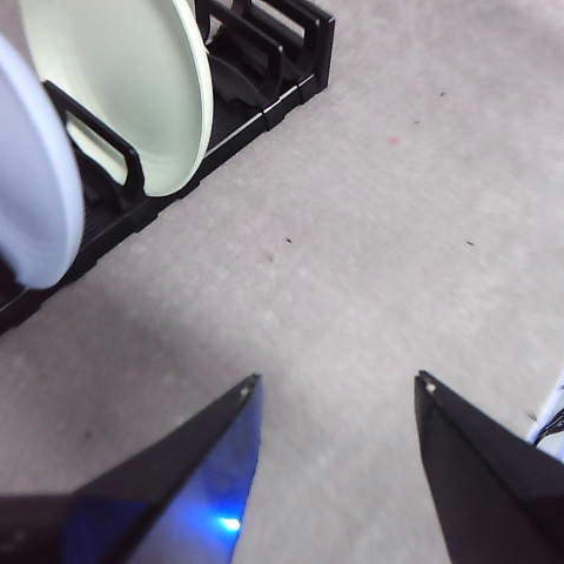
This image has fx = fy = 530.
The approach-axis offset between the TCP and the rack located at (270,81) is 42.6 cm.
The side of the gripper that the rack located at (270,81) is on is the left.
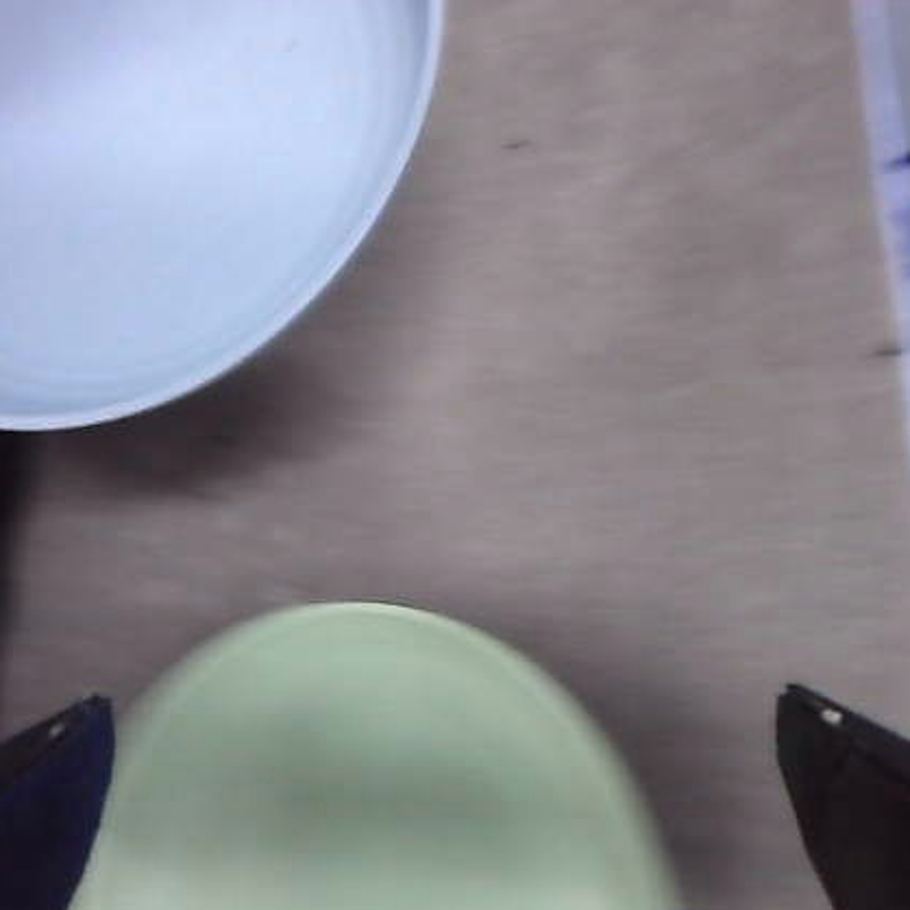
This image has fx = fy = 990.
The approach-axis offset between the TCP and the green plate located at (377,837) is 15.8 cm.
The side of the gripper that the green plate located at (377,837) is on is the left.
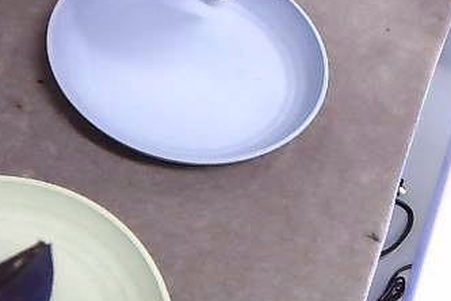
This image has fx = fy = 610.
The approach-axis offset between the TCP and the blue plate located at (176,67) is 33.8 cm.
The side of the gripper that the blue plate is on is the left.
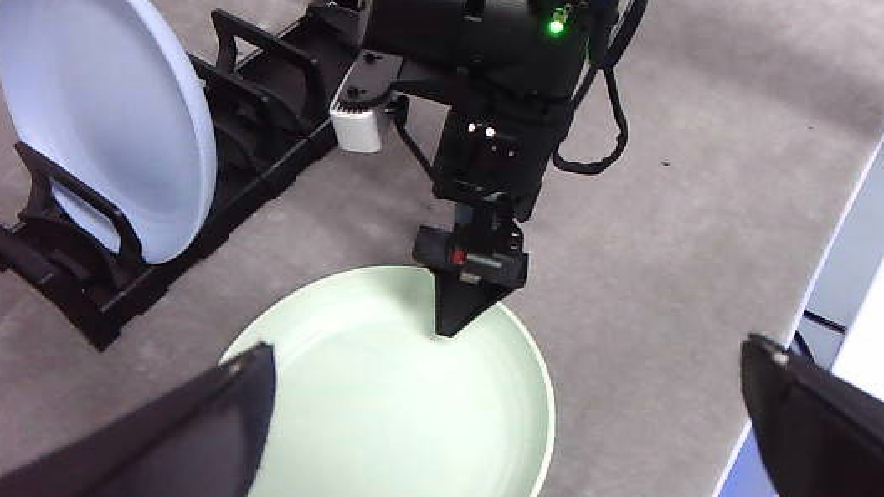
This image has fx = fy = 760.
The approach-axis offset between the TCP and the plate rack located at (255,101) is 40.4 cm.
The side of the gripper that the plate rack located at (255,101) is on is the left.
